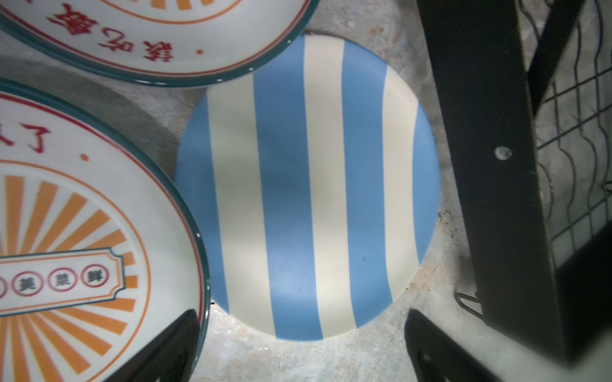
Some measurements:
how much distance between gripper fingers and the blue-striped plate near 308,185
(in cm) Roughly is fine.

9

